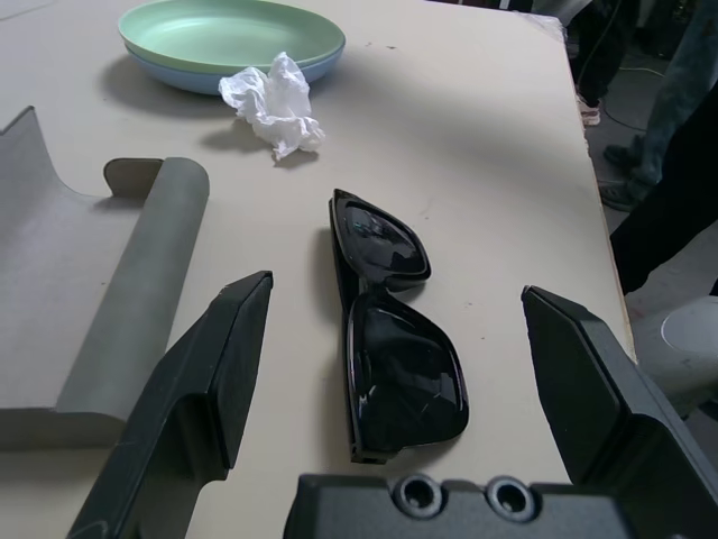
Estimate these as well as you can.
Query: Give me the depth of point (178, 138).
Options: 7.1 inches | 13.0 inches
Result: 13.0 inches
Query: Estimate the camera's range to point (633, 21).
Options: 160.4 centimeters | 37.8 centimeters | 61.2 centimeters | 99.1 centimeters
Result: 160.4 centimeters
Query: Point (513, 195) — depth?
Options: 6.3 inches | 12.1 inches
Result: 12.1 inches
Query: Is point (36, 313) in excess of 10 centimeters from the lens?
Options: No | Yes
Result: Yes
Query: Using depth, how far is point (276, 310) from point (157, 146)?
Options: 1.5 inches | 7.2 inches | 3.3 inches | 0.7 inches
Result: 7.2 inches
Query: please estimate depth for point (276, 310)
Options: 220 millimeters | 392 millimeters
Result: 220 millimeters
